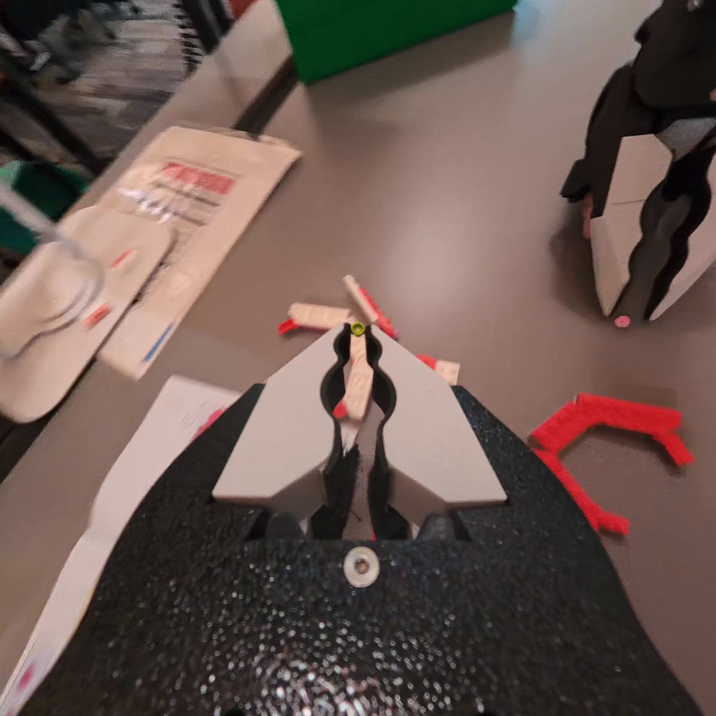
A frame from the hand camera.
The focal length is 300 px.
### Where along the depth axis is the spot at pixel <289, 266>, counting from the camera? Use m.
0.275 metres

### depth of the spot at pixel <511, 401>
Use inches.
7.8 inches

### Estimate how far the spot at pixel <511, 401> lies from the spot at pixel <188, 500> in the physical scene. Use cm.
19.3 centimetres

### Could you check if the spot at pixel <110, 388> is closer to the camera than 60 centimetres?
Yes

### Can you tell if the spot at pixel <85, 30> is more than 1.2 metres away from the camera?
Yes

